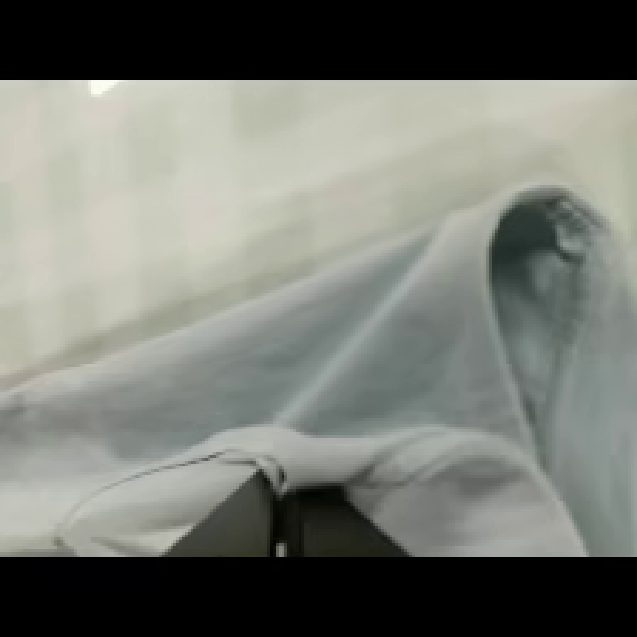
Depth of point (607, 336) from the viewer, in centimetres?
20.8
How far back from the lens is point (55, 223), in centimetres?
40.2
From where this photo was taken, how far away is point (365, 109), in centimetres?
25.7
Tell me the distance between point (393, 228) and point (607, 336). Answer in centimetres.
8.7
